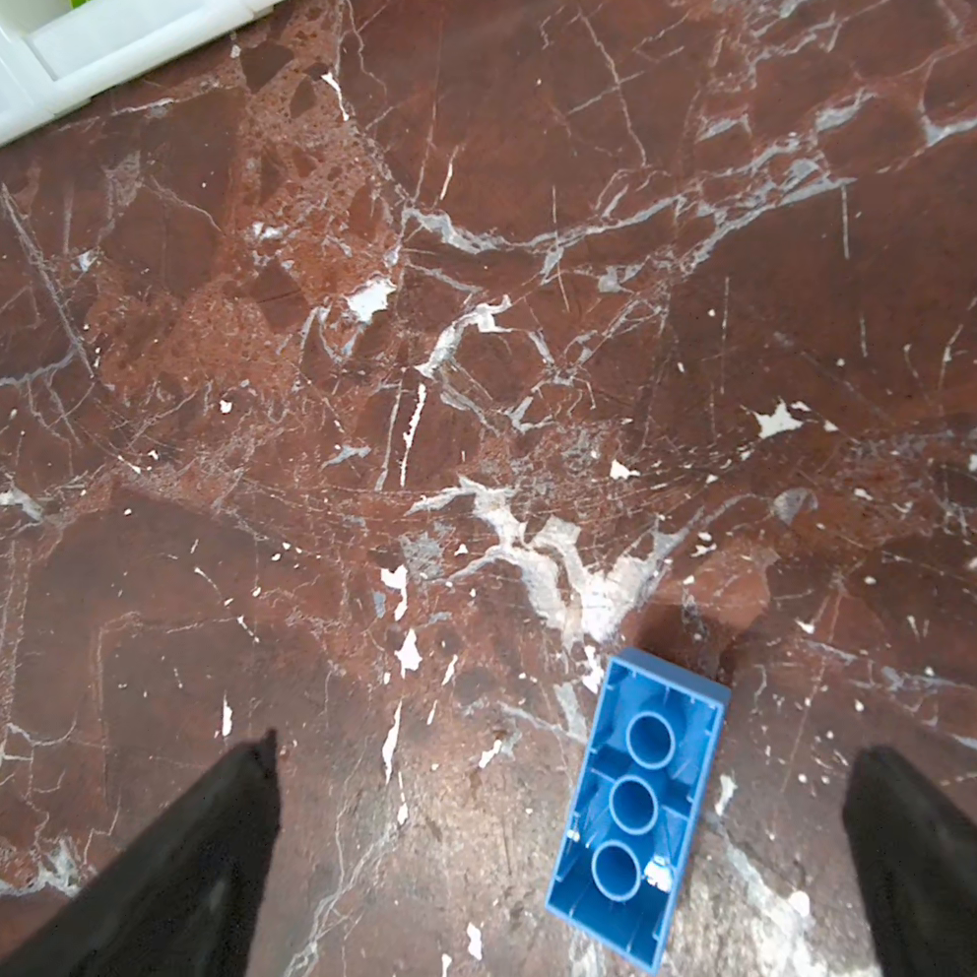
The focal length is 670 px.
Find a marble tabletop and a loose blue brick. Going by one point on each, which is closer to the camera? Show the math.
Marble tabletop: at (653, 260), depth ~ 22.0 cm
Loose blue brick: at (638, 807), depth ~ 17.6 cm
Comparison: 17.6 < 22.0
Closer: loose blue brick
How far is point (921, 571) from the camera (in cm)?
17.8
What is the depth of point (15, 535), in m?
0.312
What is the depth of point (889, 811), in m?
0.081
